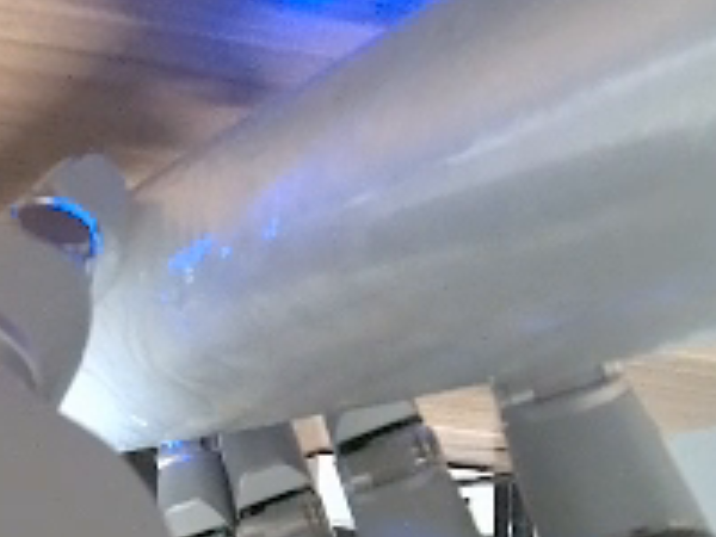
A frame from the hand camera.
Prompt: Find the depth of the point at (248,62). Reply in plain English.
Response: The point at (248,62) sits 0.186 m from the camera.

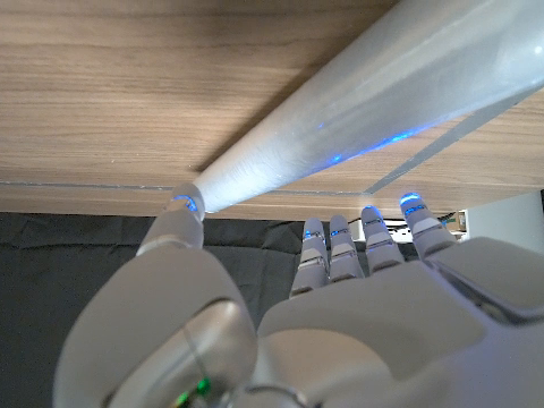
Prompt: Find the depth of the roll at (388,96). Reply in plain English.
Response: The roll at (388,96) sits 0.100 m from the camera.

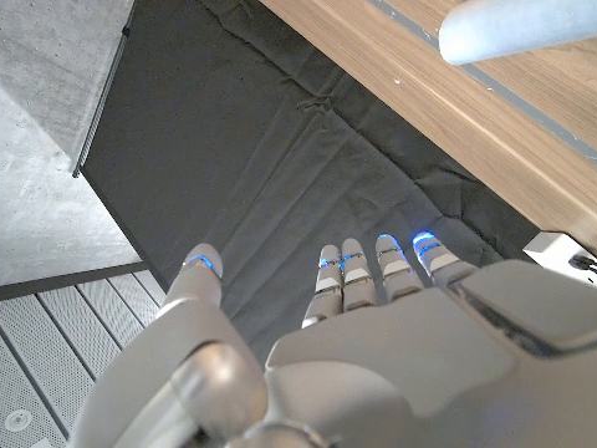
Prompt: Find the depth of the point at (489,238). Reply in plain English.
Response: The point at (489,238) sits 0.613 m from the camera.

